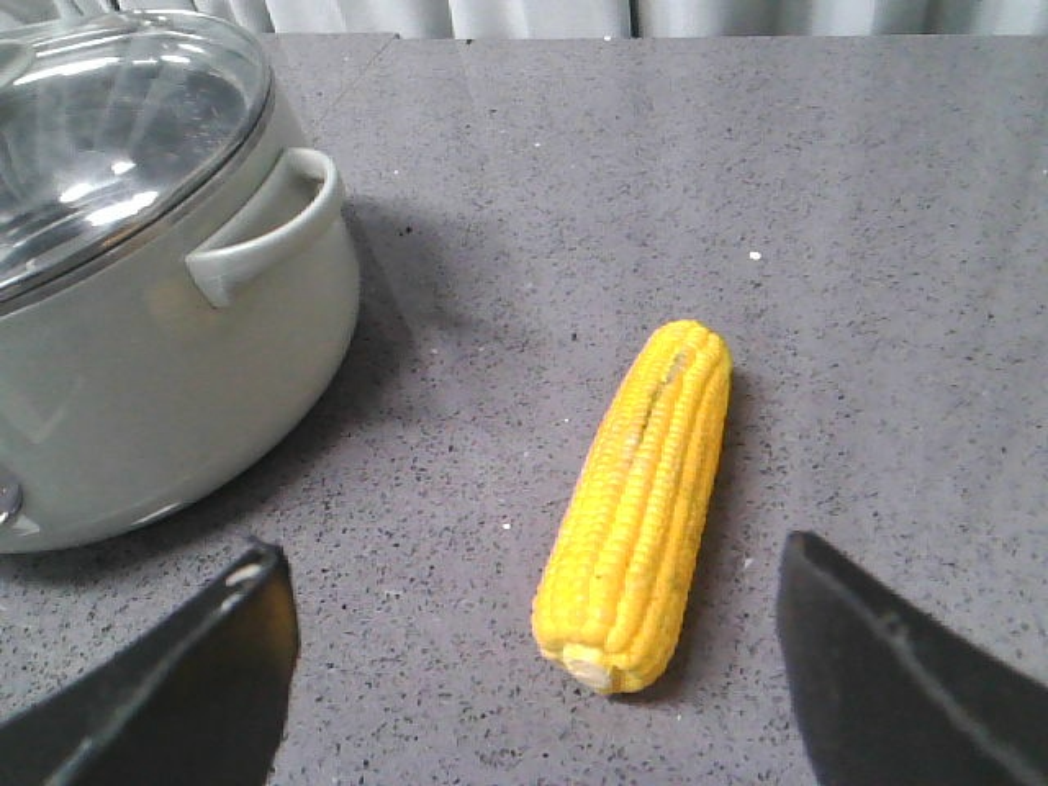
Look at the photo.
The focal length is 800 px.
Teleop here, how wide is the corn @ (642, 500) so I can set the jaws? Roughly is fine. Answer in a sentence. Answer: The corn @ (642, 500) measures 5 cm across.
